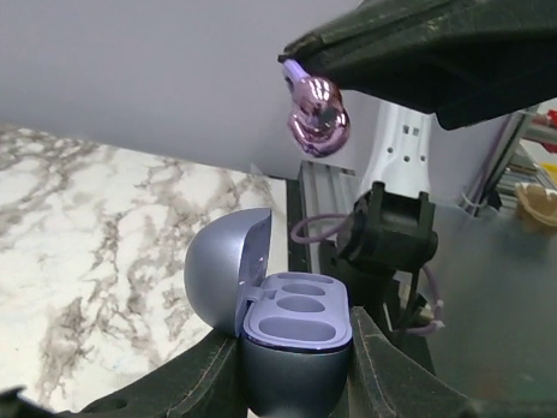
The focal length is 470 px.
**Question:** How much is the width of the shiny purple earbud?
**Answer:** 0.013 m.

**Question:** Compute the norm of the vector from the shiny purple earbud at <319, 123> to the lavender charging case at <289, 317>.
(A) 0.029 m
(B) 0.016 m
(C) 0.050 m
(D) 0.009 m
**Answer:** (C)

